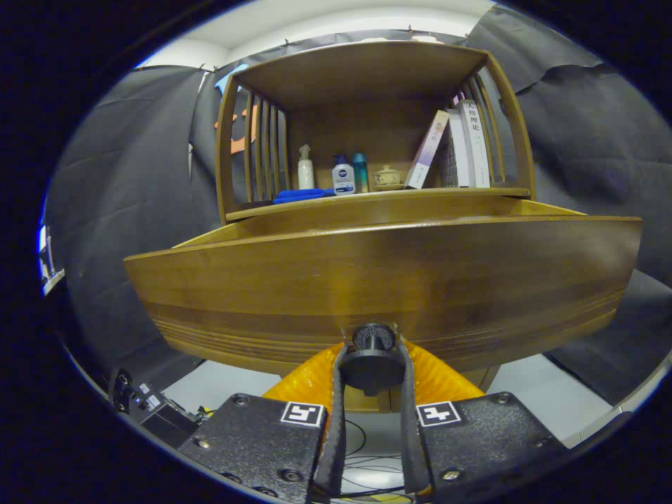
> Which object, the point at <320, 242> or the point at <297, 337>, has more distance to the camera?
A. the point at <297, 337>
B. the point at <320, 242>
A
> How far is the point at <423, 301> to the point at <420, 342>?
A. 0.020 m
B. 0.043 m
B
> Camera-wise, the point at <423, 301> or the point at <470, 178>, which is closer?
A. the point at <470, 178>
B. the point at <423, 301>
B
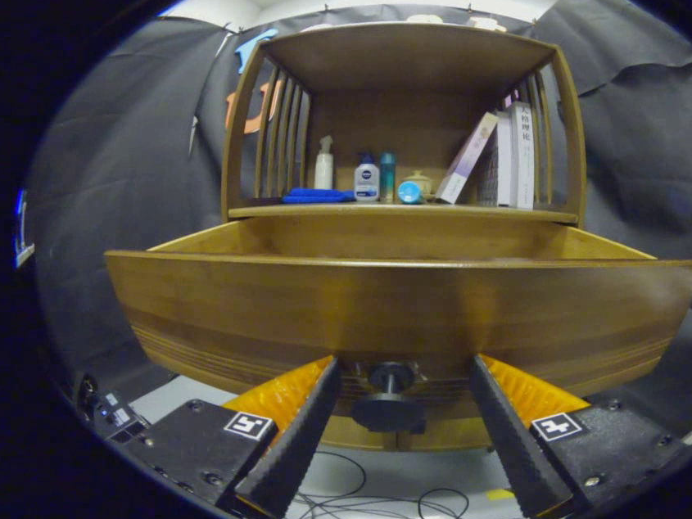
> Which object, the point at <364, 138> or the point at <612, 272>, has more distance to the camera?
A. the point at <612, 272>
B. the point at <364, 138>
B
> How far is the point at <364, 138> to the point at <259, 91>?
A. 0.800 m
B. 1.205 m
C. 0.531 m
A
> Camera-wise, the point at <553, 236> or the point at <332, 147>, which is closer?
A. the point at <332, 147>
B. the point at <553, 236>
B
